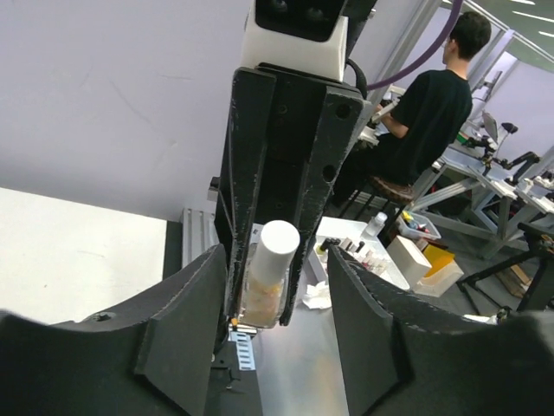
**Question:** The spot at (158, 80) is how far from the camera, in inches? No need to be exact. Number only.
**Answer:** 25

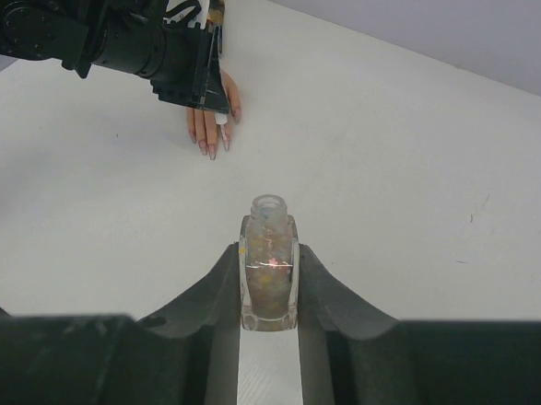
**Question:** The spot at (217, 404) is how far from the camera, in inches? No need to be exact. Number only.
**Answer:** 3

